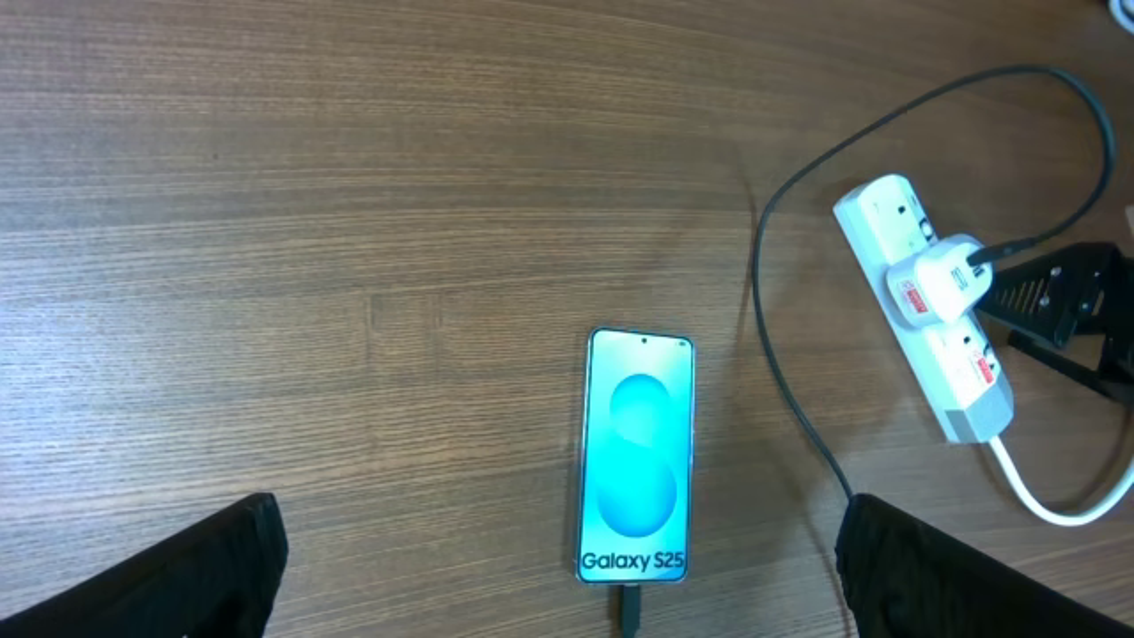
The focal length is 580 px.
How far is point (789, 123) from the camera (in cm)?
42.9
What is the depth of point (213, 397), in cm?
28.1
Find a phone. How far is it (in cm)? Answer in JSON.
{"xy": [635, 490], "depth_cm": 33.8}
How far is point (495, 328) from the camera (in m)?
0.333
